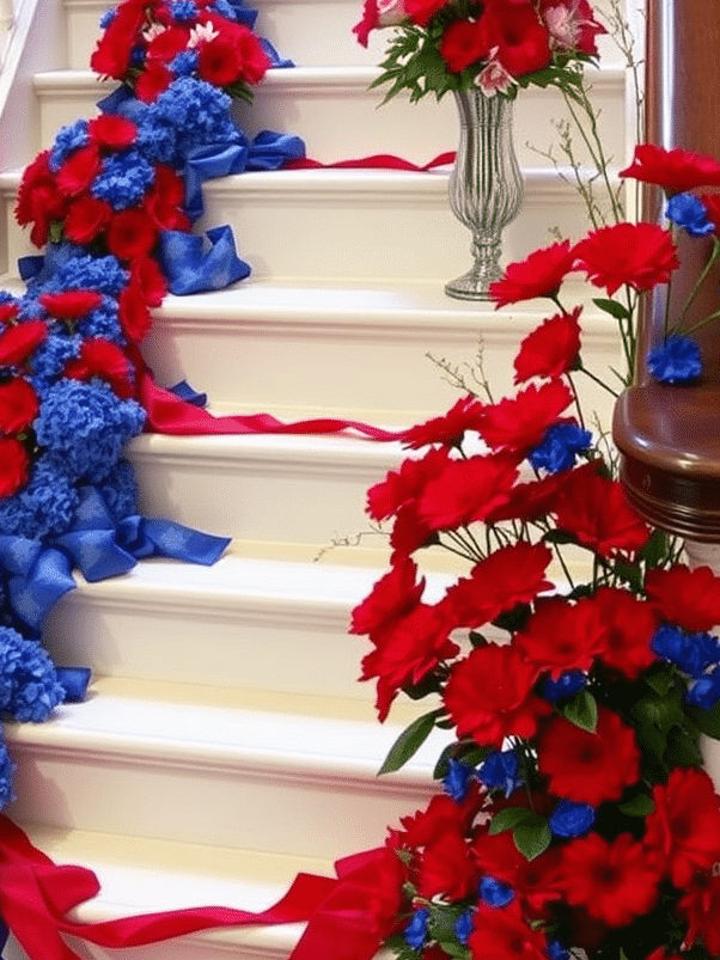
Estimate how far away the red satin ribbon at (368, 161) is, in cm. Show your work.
Opposite edges: (285, 168), (455, 160)
Real size ≈ 30.1 cm
Size in the image = √((455 - 285)² + (168 - 160)²) = 170 px
Focal length ≈ 1510 px
Distance from the camera = focal length × real size / size in the image = 1510 × 30.1 / 170 = 267.4 cm
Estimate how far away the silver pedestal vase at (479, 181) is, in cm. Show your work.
Opposite edges: (489, 95), (481, 301)
Real size ≈ 31.6 cm
Size in the image = √((489 - 481)² + (301 - 95)²) = 206 px
Distance from the camera = focal length × real size / size in the image = 1510 × 31.6 / 206 = 231.6 cm
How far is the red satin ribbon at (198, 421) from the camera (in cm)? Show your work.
Opposite edges: (140, 374), (401, 442)
Real size ≈ 40.1 cm
Size in the image = √((401 - 140)² + (442 - 374)²) = 270 px
Distance from the camera = focal length × real size / size in the image = 1510 × 40.1 / 270 = 224.3 cm
